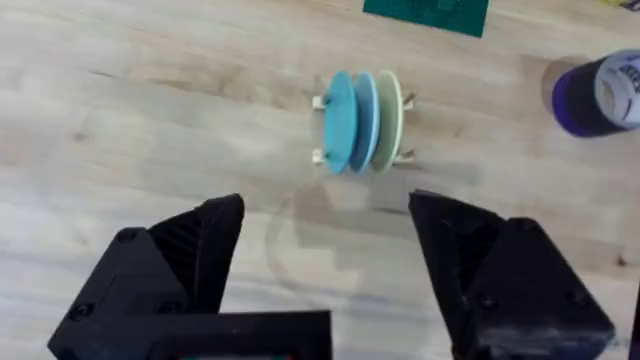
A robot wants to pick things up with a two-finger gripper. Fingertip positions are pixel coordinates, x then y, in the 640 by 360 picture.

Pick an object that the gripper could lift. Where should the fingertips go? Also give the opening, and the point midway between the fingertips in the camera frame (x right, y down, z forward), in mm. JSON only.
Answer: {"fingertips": [[321, 119], [373, 121]], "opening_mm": 55, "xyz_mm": [24, -56, 378]}

